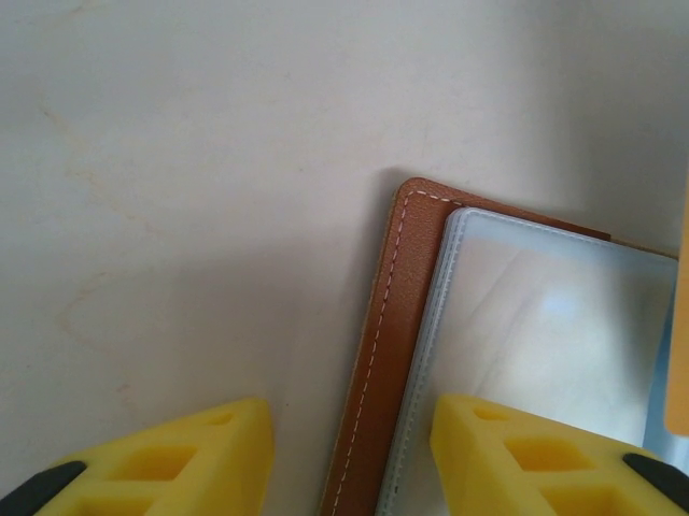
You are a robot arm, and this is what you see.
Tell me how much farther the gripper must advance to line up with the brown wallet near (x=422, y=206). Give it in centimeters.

1.9 centimeters

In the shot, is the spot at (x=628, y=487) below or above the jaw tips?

Below

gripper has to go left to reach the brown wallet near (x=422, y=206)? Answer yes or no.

No

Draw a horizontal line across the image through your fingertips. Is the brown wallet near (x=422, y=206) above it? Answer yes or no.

Yes

